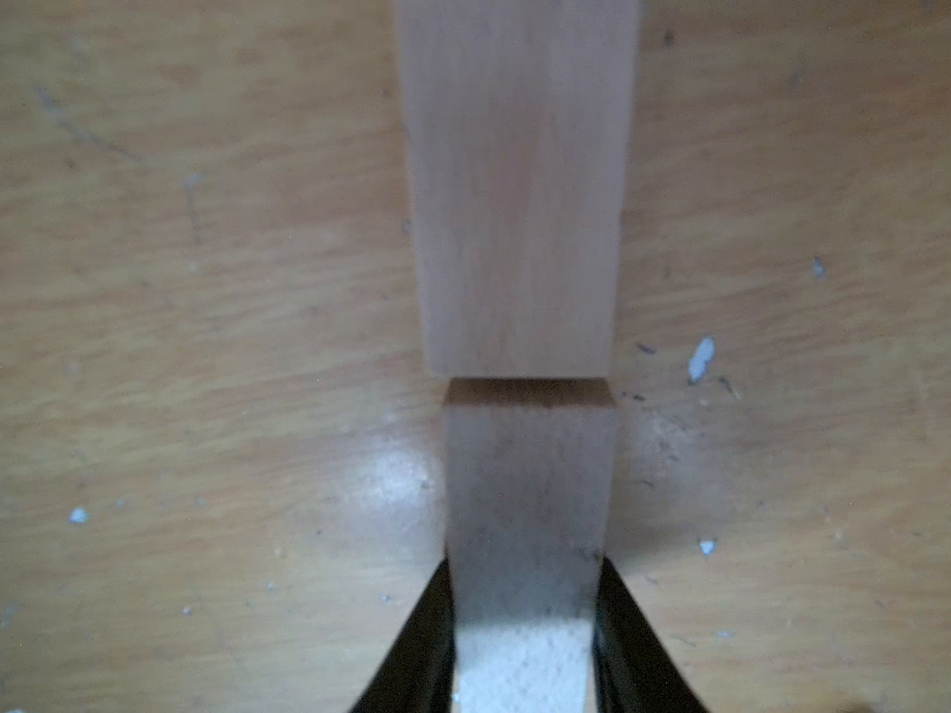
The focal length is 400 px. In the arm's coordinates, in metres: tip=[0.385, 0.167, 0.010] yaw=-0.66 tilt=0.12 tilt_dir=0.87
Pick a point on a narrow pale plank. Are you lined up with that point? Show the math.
Narrow pale plank: at (513, 605)
Spot straight below the gripper: (516, 580)
Error right in the picture ≈ -0.001 m
Error up in the picture ≈ 0.012 m, after correcting for the viewing angle (in raw pixels, the point is below the landing spot)
Picture right, in the arm's axes = (cos(yaw), sin(yaw)) = (cos(-0.66), sin(-0.66)) = (0.790, -0.613)
Picture up, in the arm's axes = (-sin(yaw), cos(yaw)) = (0.613, 0.790)
Move = error right × picture right + error up × picture up = -0.001 × (0.790, -0.613) + 0.012 × (0.613, 0.790) = (0.007, 0.010) m
New position = tip + move = (0.385, 0.167) + (0.007, 0.010) = (0.392, 0.177) m
Length of the move = √(0.007² + 0.010²) = 0.012 m
Lined up (within 0.02 m)? 0.012 < 0.02, so yes
